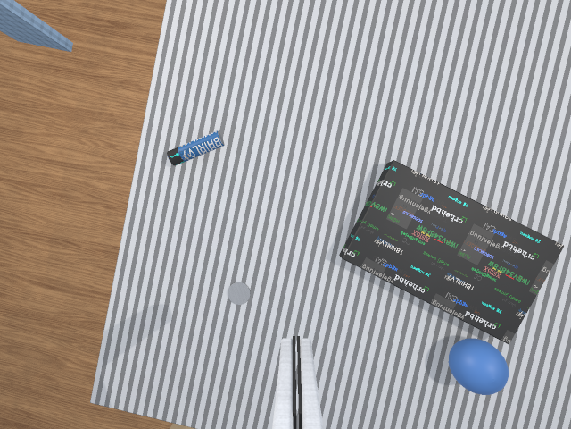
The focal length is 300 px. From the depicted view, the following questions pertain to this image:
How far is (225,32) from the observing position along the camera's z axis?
0.907ft

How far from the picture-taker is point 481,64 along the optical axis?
0.876ft

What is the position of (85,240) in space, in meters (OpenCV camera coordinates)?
(-0.807, 0.106, 1.207)

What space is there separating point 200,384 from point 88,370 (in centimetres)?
127.1

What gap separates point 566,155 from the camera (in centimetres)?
26.6

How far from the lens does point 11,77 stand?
1.201 meters

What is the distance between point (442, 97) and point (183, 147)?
23.6 cm

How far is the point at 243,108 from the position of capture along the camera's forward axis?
27.8cm

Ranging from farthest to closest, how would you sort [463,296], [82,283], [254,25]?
[82,283] > [254,25] > [463,296]

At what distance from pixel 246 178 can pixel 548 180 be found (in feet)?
0.889

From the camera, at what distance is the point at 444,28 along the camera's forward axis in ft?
0.878

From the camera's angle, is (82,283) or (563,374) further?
(82,283)

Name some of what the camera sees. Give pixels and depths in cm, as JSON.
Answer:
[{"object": "battery", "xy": [195, 148], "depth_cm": 26.7}, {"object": "coin", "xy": [238, 293], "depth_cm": 28.1}, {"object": "ball", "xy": [478, 366], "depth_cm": 23.6}, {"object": "box", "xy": [451, 251], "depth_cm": 25.2}]

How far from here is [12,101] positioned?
1.204m

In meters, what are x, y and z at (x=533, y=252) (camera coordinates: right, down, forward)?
(0.206, 0.032, 0.249)

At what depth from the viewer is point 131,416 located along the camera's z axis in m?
1.220

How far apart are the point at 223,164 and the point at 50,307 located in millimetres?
1371

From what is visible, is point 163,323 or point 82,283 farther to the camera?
point 82,283
